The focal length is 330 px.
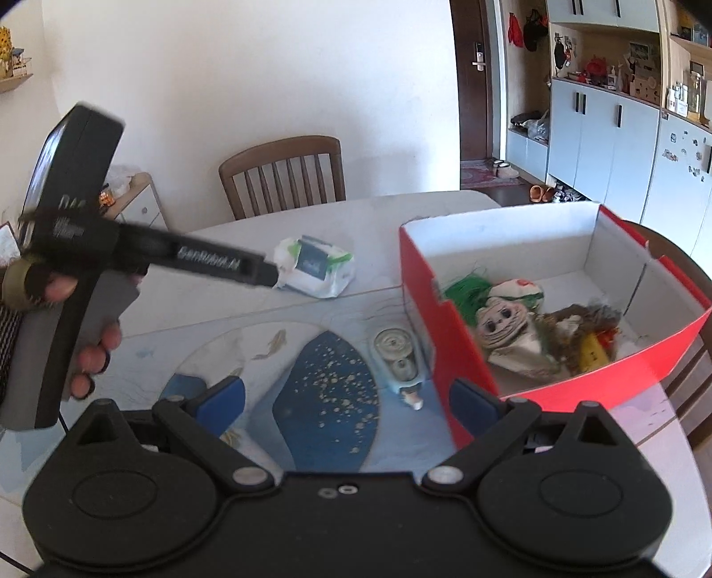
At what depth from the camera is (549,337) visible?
0.256 metres

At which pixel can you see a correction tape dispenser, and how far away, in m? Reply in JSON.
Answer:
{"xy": [398, 356], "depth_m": 0.316}

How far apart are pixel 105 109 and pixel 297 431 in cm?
140.9

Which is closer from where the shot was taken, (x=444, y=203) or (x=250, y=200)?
(x=444, y=203)

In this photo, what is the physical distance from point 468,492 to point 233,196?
123.8 centimetres

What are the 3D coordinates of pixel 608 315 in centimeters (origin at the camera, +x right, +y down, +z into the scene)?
(26.0, 1.3, 25.8)

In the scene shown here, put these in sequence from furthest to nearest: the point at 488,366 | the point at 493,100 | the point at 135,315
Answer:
1. the point at 493,100
2. the point at 135,315
3. the point at 488,366

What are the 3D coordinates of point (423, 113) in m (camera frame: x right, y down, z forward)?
(0.295, -0.752, 1.141)

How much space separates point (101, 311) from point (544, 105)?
338.4cm

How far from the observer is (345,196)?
1.331m

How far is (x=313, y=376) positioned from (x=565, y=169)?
2528 millimetres

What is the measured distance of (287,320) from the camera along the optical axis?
396mm

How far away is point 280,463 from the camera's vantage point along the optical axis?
0.842 feet

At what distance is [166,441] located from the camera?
0.074 m

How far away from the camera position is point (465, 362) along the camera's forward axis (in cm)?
20.5

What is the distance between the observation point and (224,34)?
82.4cm

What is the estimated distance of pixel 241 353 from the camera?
0.363 metres

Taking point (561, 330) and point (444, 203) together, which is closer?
point (561, 330)
